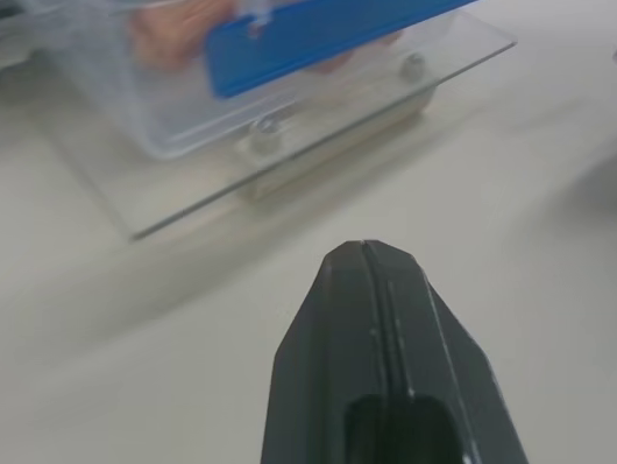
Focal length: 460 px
Q1. Which is the more faraway one, the point at (x=239, y=148) or the point at (x=367, y=76)?
A1. The point at (x=367, y=76)

Q2. What is the distance between the point at (x=278, y=145) and the point at (x=228, y=191), measured point to point? No need to be exact.
A2. 4 cm

Q3. Figure out whether the point at (x=278, y=145) or the point at (x=390, y=348) is nearer the camera.
A3. The point at (x=390, y=348)

Q4. For this image, determine the depth of the point at (x=440, y=147). No need to be exact.
A4. 22 cm

